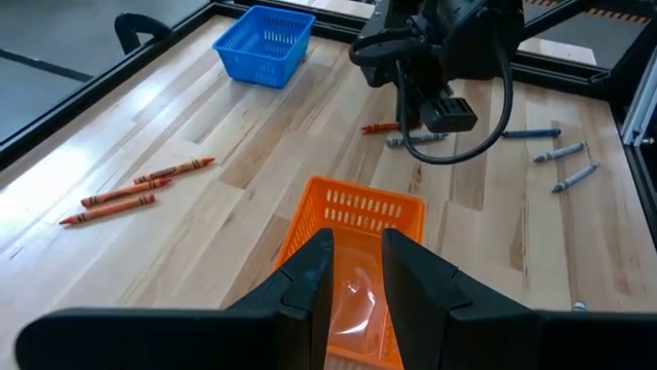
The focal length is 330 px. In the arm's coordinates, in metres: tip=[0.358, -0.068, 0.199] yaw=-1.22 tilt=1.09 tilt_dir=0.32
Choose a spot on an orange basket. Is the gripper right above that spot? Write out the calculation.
Orange basket: pixel (347, 207)
Where the gripper would land: below the image
Offset right in the image ≈ 0.016 m
Offset up in the image ≈ 0.155 m
Image right, in the arm's axes = (cos(yaw), sin(yaw)) = (cos(-1.22), sin(-1.22)) = (0.344, -0.939)
Image up, in the arm's axes = (-sin(yaw), cos(yaw)) = (0.939, 0.344)
Move = offset right × image right + offset up × image up = 0.016 × (0.344, -0.939) + 0.155 × (0.939, 0.344) = (0.151, 0.038) m
New position = tip + move = (0.358, -0.068) + (0.151, 0.038) = (0.509, -0.030) m
Distance to move = √(0.151² + 0.038²) = 0.156 m
Lined up (within 0.02 m)? 0.156 ≥ 0.02, so no
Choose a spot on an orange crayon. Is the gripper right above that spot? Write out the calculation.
Orange crayon: pixel (104, 211)
Where the gripper would land: below the image
Offset right in the image ≈ -0.241 m
Offset up in the image ≈ 0.159 m
Image right, in the arm's axes = (cos(yaw), sin(yaw)) = (cos(-1.22), sin(-1.22)) = (0.344, -0.939)
Image up, in the arm's axes = (-sin(yaw), cos(yaw)) = (0.939, 0.344)
Move = offset right × image right + offset up × image up = -0.241 × (0.344, -0.939) + 0.159 × (0.939, 0.344) = (0.066, 0.281) m
New position = tip + move = (0.358, -0.068) + (0.066, 0.281) = (0.424, 0.213) m
Distance to move = √(0.066² + 0.281²) = 0.289 m
Lined up (within 0.02 m)? 0.289 ≥ 0.02, so no
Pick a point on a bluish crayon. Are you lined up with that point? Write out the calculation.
Bluish crayon: pixel (576, 178)
Where the gripper would land: below the image
Offset right in the image ≈ 0.309 m
Offset up in the image ≈ 0.229 m
Image right, in the arm's axes = (cos(yaw), sin(yaw)) = (cos(-1.22), sin(-1.22)) = (0.344, -0.939)
Image up, in the arm's axes = (-sin(yaw), cos(yaw)) = (0.939, 0.344)
Move = offset right × image right + offset up × image up = 0.309 × (0.344, -0.939) + 0.229 × (0.939, 0.344) = (0.321, -0.211) m
New position = tip + move = (0.358, -0.068) + (0.321, -0.211) = (0.679, -0.279) m
Distance to move = √(0.321² + (-0.211)²) = 0.384 m
Lined up (within 0.02 m)? 0.384 ≥ 0.02, so no
